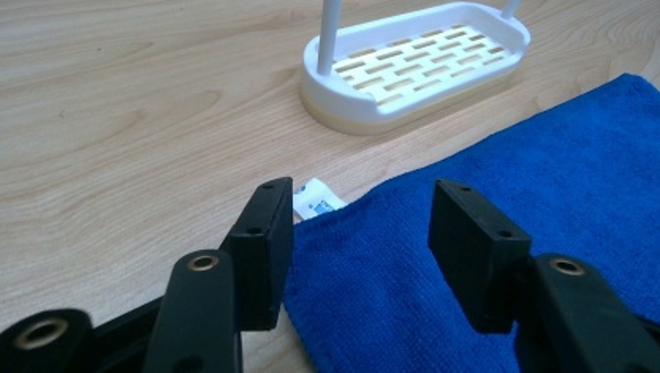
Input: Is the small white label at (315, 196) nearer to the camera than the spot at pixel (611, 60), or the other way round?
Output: The small white label at (315, 196) is closer.
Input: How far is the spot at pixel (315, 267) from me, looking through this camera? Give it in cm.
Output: Estimated at 13.4 cm.
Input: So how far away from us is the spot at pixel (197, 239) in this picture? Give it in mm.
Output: Approximately 142 mm.
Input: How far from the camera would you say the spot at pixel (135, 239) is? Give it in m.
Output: It's roughly 0.138 m from the lens.
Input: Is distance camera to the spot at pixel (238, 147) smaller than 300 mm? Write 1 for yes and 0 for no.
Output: 1
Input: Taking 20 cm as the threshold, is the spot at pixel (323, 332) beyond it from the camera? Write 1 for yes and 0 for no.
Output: 0
